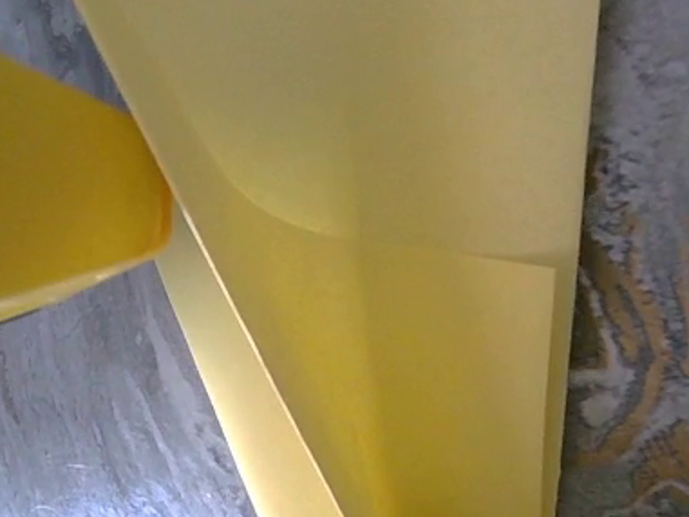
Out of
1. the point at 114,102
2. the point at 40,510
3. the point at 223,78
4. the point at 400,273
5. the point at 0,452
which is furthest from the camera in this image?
the point at 0,452

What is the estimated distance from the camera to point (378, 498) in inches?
3.70

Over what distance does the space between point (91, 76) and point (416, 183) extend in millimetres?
105

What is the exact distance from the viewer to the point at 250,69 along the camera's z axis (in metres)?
0.118

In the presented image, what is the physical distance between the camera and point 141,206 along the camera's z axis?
8.2 cm

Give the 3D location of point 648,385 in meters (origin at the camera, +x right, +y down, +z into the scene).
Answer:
(0.032, 0.014, 0.073)

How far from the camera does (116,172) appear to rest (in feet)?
0.259

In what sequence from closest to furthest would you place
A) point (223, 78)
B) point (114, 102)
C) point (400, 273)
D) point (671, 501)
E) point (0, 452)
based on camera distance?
1. point (671, 501)
2. point (400, 273)
3. point (223, 78)
4. point (114, 102)
5. point (0, 452)

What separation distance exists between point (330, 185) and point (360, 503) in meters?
0.044

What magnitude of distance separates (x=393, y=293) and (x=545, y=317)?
0.070ft

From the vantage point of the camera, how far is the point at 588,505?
7.7cm

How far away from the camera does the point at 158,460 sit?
0.470 ft

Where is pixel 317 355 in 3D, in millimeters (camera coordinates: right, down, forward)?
(-4, 14, 102)

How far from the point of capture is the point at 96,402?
0.163 metres

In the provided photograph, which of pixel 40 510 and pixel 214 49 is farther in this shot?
pixel 40 510

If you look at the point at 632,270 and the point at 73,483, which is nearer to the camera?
the point at 632,270

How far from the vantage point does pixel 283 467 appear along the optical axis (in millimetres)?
115

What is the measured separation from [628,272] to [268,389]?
0.065m

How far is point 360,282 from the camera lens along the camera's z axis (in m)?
0.097

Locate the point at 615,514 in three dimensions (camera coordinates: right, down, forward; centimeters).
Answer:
(3.0, 2.8, 7.4)

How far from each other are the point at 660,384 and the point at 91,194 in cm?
6.3

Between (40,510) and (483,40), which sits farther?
(40,510)
